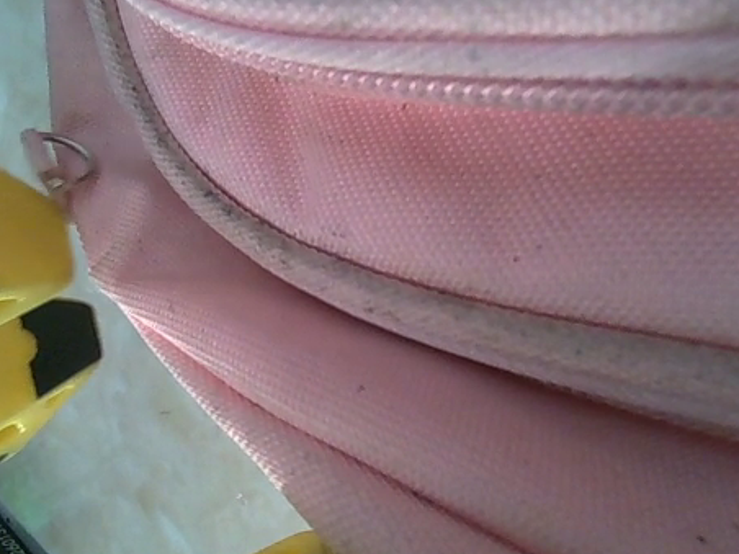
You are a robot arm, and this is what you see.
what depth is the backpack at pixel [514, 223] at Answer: Around 2.4 inches
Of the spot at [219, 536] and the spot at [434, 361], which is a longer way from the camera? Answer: The spot at [219, 536]
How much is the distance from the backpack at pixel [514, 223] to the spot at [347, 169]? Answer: Around 0.7 inches
